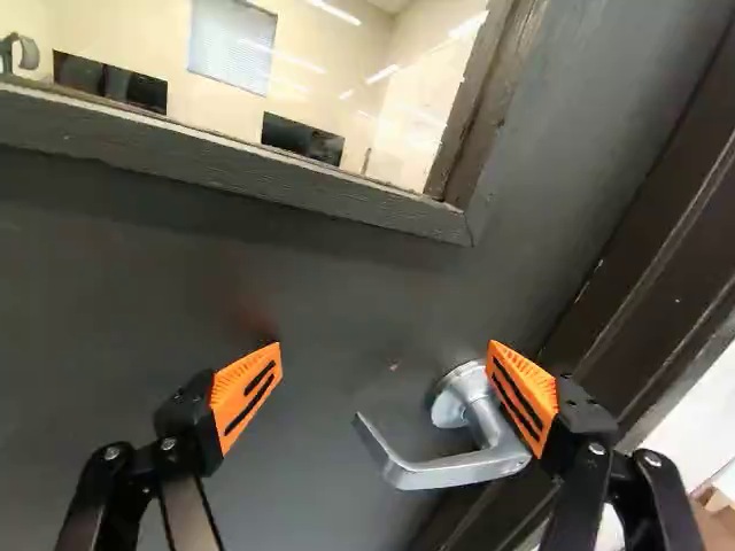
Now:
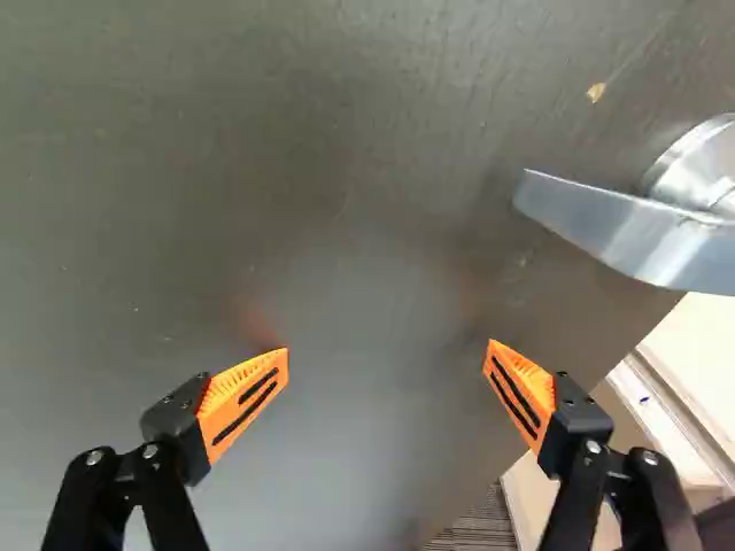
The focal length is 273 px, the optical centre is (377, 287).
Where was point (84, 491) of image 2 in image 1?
on the gripper
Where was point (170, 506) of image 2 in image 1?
on the gripper
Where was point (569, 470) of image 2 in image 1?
on the gripper
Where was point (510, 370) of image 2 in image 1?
moved
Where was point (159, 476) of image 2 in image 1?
on the gripper
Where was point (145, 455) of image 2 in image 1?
on the gripper
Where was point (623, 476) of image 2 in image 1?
on the gripper
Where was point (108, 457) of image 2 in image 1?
on the gripper
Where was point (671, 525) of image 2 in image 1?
on the gripper
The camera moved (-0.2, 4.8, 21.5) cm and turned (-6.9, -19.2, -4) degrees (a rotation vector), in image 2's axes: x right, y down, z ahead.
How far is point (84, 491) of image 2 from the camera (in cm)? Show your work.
Match in image 1: it moves with the camera, so can't triangulate
Depth ≈ 8.5 cm
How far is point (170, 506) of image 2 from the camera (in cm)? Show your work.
Match in image 1: it moves with the camera, so can't triangulate
Depth ≈ 8.4 cm
